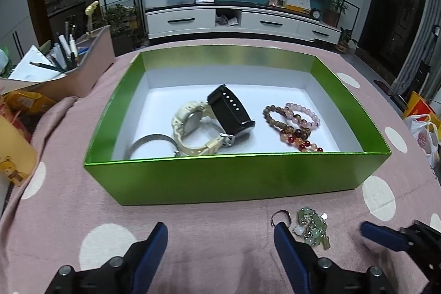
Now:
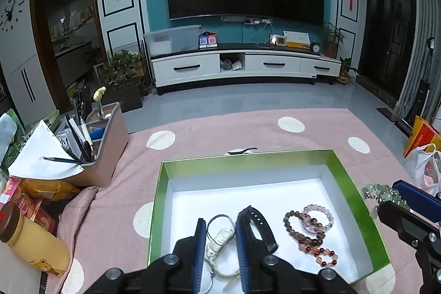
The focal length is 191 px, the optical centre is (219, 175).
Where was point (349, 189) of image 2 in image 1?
[334, 87]
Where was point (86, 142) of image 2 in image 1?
[72, 53]
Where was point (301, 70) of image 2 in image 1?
[298, 33]
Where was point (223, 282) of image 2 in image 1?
hidden
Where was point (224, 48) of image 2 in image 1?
[220, 4]
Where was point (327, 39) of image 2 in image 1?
[328, 7]
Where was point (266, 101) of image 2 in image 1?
hidden
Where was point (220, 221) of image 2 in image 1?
hidden
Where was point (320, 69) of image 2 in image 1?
[319, 34]
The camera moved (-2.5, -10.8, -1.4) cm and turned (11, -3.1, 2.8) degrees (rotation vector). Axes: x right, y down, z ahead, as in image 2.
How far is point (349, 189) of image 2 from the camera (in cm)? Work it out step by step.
Same point in image 1: (334, 87)
Lens distortion: too large to triangulate
Depth ≈ 23.5 cm
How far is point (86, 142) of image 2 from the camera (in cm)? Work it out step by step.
Same point in image 1: (72, 53)
Lens distortion: too large to triangulate
Depth ≈ 29.0 cm
